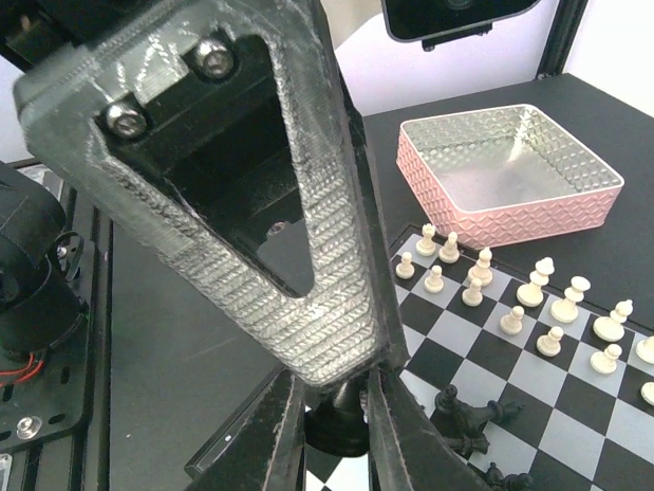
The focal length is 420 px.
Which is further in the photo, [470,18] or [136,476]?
[136,476]

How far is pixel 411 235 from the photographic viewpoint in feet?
1.298

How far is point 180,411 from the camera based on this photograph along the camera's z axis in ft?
0.979

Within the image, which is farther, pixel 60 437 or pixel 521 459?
pixel 60 437

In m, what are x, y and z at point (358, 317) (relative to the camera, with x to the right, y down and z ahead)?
(0.006, 0.013, 0.075)

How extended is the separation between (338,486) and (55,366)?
0.767 feet

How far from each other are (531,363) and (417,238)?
0.479 feet

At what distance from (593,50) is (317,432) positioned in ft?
2.634

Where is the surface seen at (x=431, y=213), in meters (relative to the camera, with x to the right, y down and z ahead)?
(0.107, -0.033, 0.425)

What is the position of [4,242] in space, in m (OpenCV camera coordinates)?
(-0.199, -0.002, 0.251)

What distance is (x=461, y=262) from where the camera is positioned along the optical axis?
1.207 ft

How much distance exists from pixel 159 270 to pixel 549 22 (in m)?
0.718

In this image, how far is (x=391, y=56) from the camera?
0.631m

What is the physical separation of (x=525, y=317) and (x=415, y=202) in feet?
0.583

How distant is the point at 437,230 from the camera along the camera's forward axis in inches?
16.44

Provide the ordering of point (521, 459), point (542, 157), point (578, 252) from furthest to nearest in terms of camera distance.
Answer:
point (542, 157) > point (578, 252) > point (521, 459)

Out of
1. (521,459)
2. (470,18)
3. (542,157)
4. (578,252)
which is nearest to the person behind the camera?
(470,18)

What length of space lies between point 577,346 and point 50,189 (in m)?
0.570

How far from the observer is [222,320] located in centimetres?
35.5

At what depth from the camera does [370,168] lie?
10.1 cm

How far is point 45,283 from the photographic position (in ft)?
0.988

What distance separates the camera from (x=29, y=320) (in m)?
0.296

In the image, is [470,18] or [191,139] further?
[470,18]
